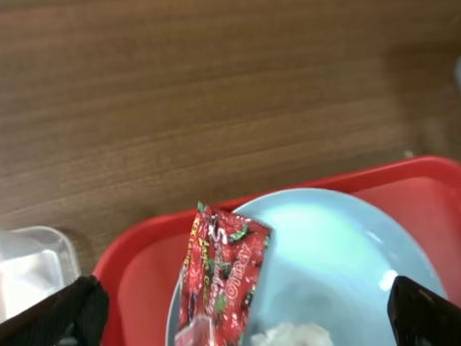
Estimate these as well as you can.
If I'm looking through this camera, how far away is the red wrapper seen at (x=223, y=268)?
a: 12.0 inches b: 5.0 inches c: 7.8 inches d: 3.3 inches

c

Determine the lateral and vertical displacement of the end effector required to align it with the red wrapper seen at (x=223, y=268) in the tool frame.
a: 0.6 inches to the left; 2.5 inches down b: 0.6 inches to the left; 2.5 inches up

a

